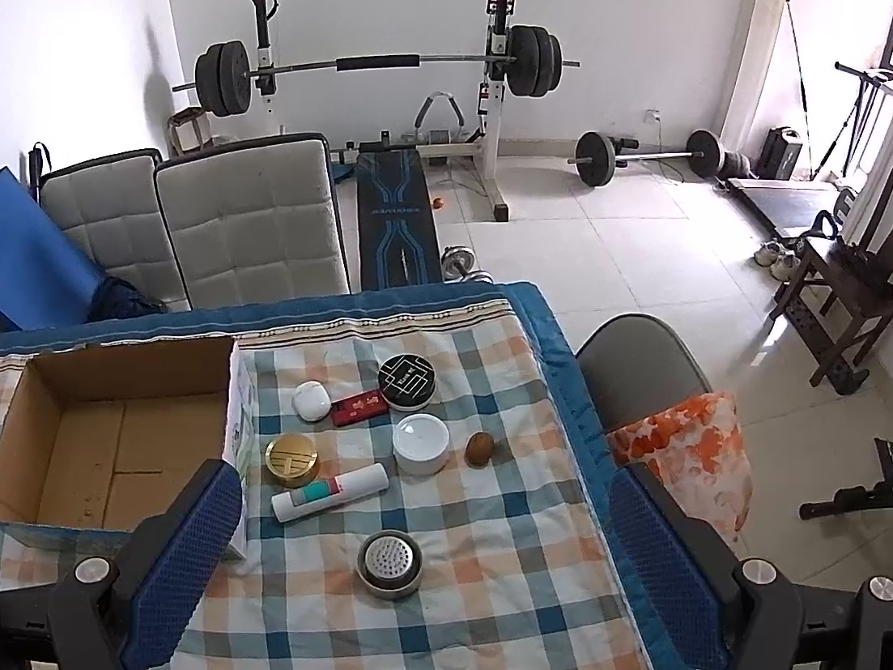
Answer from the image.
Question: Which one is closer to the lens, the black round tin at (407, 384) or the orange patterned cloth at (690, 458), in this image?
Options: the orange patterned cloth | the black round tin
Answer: the orange patterned cloth

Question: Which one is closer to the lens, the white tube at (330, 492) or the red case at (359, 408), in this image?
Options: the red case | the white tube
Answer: the white tube

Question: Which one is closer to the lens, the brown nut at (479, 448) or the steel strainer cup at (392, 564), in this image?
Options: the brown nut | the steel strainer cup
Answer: the steel strainer cup

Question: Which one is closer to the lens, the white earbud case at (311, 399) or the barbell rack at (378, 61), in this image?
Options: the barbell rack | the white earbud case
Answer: the white earbud case

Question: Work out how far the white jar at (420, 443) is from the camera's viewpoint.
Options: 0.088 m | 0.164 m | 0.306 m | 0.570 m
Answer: 0.570 m

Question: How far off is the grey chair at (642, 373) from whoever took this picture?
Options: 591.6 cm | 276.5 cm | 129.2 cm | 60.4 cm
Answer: 60.4 cm

